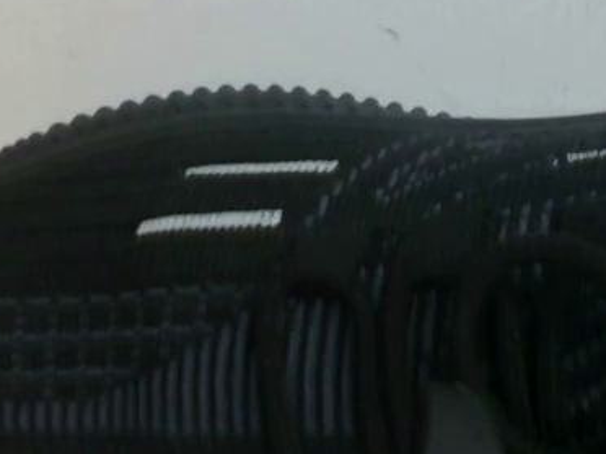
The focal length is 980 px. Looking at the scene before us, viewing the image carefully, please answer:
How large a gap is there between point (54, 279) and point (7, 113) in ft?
0.187

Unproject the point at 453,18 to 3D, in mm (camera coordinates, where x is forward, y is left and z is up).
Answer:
(197, -30, 41)

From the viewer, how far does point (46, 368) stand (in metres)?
0.162

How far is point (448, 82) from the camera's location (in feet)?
0.650

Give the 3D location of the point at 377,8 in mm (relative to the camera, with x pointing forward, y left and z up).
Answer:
(198, -15, 43)

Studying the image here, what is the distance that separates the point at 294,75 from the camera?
7.87 inches

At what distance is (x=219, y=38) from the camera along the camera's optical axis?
200 millimetres

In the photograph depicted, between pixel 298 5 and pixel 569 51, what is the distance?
0.177 feet

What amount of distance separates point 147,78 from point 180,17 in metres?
0.014

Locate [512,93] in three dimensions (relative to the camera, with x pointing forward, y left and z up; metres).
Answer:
(0.198, -0.042, 0.027)

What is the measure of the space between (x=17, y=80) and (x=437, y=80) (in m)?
0.086

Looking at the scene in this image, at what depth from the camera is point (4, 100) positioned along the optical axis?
0.205m

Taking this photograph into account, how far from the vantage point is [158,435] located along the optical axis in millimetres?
155

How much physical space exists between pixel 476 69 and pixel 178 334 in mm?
85

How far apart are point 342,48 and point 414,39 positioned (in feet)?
0.047

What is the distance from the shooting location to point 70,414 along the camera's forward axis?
6.35 inches

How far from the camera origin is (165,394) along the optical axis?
0.506 feet

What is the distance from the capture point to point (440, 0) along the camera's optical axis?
0.645 ft
